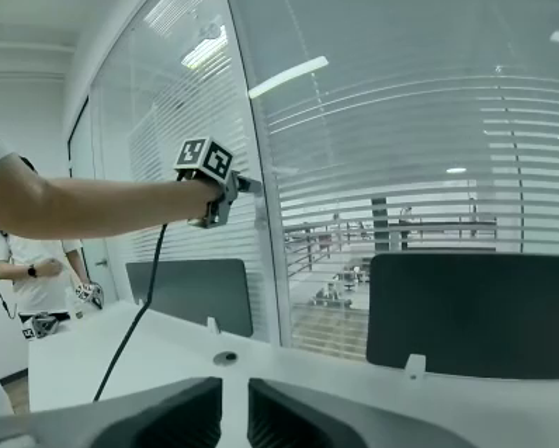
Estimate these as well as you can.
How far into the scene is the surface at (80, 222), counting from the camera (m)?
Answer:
Roughly 0.208 metres.
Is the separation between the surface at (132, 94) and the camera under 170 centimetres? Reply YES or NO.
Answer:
YES
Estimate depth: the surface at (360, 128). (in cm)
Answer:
42.9 centimetres from the camera.
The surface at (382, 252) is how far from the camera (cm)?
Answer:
I'd estimate 39.4 centimetres.
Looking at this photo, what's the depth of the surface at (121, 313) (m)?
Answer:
Its depth is about 0.778 metres.
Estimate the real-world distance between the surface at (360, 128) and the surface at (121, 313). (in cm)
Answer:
It's about 115.8 centimetres.
